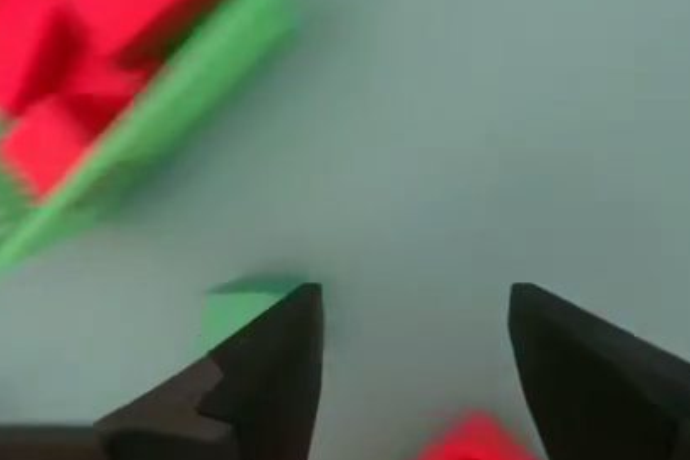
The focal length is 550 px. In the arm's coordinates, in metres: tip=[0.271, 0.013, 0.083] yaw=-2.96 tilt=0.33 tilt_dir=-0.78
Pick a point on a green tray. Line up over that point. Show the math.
Green tray: pixel (43, 73)
Where the gripper would land: (445, 245)
Gap right in the image ≈ -0.143 m
Gap up in the image ≈ 0.063 m
Image right, in the arm's axes = (cos(yaw), sin(yaw)) = (cos(-2.96), sin(-2.96)) = (-0.984, -0.181)
Image up, in the arm's axes = (-sin(yaw), cos(yaw)) = (0.181, -0.984)
Move = gap right · image right + gap up · image up = -0.143 · (-0.984, -0.181) + 0.063 · (0.181, -0.984) = (0.152, -0.036) m
Target = tip + move = (0.271, 0.013) + (0.152, -0.036) = (0.423, -0.023) m
Length of the move = √(0.152² + (-0.036)²) = 0.156 m
Already lined up (within 0.02 m)? 0.156 ≥ 0.02, so no
